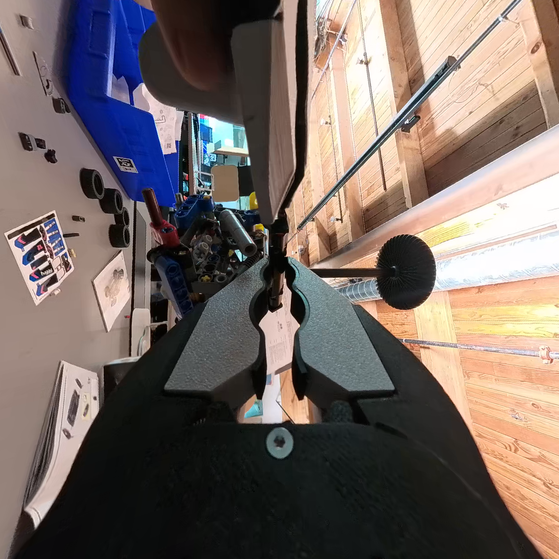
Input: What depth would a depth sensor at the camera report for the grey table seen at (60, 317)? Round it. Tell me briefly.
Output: From the viewpoint of this photo, the grey table seen at (60, 317) is 29cm away.
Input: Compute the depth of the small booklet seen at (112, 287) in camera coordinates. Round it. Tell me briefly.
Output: The small booklet seen at (112, 287) is at a depth of 43cm.
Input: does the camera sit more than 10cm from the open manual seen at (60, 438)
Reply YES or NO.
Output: YES
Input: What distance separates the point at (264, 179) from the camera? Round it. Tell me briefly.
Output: The point at (264, 179) sits 10cm from the camera.
